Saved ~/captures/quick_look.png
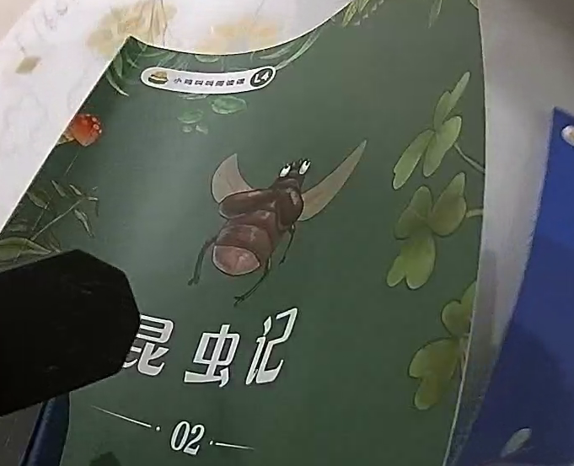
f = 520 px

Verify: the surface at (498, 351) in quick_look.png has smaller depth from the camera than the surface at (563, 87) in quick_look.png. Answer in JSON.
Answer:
{"answer": true}
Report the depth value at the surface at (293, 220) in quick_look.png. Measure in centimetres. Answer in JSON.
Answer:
{"answer_cm": 12.3}
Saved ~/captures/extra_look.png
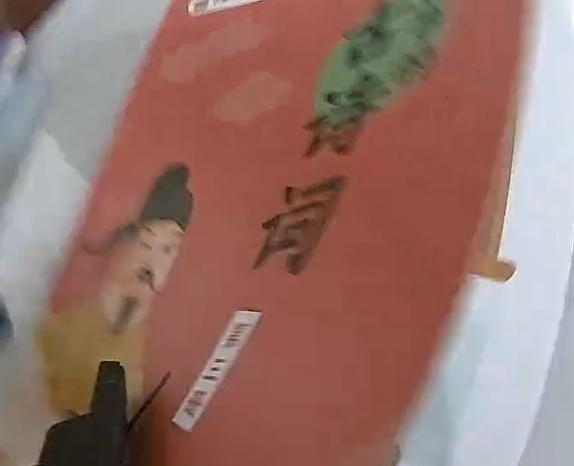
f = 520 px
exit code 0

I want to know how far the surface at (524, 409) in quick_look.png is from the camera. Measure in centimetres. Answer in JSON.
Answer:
{"answer_cm": 18.3}
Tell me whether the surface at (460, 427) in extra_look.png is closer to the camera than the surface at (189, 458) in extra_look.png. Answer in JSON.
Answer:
{"answer": false}
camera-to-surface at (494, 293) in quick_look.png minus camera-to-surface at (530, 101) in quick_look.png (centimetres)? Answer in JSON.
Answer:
{"answer_cm": -5.8}
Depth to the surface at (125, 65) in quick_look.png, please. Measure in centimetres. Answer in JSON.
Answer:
{"answer_cm": 19.4}
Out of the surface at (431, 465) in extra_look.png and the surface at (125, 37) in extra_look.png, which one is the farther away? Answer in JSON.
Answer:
{"answer": "surface at (125, 37) in extra_look.png"}
